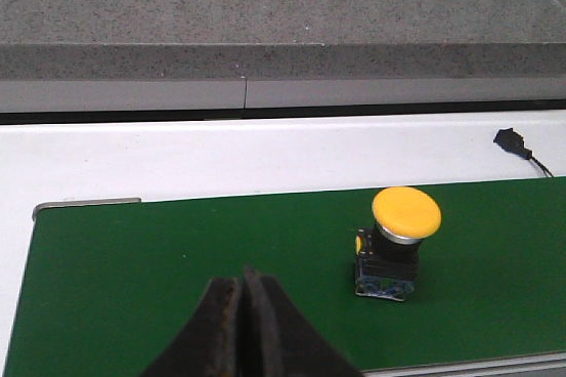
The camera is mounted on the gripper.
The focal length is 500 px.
Suppose a toy car drives from the yellow button at column 403, row 209 straight to the photo's right side. Does it have to cross the middle of the photo?
A) yes
B) no
B)
Suppose the image is mirrored across its horizontal midline. Is the yellow button at column 403, row 209 then right or left of centre?
A) left
B) right
B)
